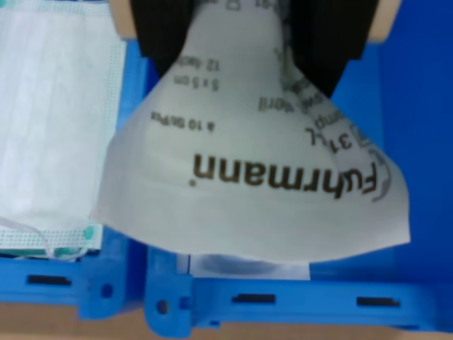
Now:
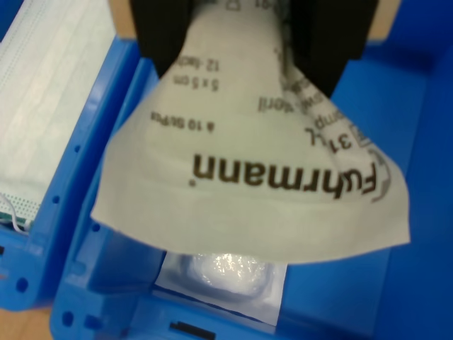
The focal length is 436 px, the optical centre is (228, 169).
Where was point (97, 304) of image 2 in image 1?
[186, 285]
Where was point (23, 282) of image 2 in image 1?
[107, 288]
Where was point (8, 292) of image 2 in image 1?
[95, 302]
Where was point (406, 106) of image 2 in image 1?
[366, 60]
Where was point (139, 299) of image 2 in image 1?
[197, 285]
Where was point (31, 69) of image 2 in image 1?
[6, 104]
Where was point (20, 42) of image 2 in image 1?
out of view
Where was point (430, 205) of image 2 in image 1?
[418, 136]
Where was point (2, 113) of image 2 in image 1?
out of view
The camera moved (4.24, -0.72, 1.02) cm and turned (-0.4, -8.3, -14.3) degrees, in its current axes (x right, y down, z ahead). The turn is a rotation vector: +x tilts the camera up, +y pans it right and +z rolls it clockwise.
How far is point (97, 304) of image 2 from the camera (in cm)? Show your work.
Match in image 1: (186, 285)
Lens distortion: small
With the camera's turn undone = (186, 285) rotated by (0.4, 8.3, 14.3) degrees = (222, 275)
Shift in x = 222 − 97 = 125 px
Pixels from centre = 222 − 228 = -6 px
Depth = (focal length × move right − pixels from centre × move ahead) ÷ shift = (436 × 4.24 − (-6) × 1.02) ÷ 125 = (1848.64 − (-6.12)) ÷ 125 = 1854.76 ÷ 125 = 14.8 cm
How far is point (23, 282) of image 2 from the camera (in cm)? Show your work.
Match in image 1: (107, 288)
Lens distortion: small
With the camera's turn undone = (107, 288) rotated by (0.4, 8.3, 14.3) degrees = (148, 256)
Shift in x = 148 − 23 = 125 px
Pixels from centre = 148 − 228 = -80 px
Depth = (focal length × move right − pixels from centre × move ahead) ÷ shift = (436 × 4.24 − (-80) × 1.02) ÷ 125 = (1848.64 − (-81.6)) ÷ 125 = 1930.24 ÷ 125 = 15.4 cm
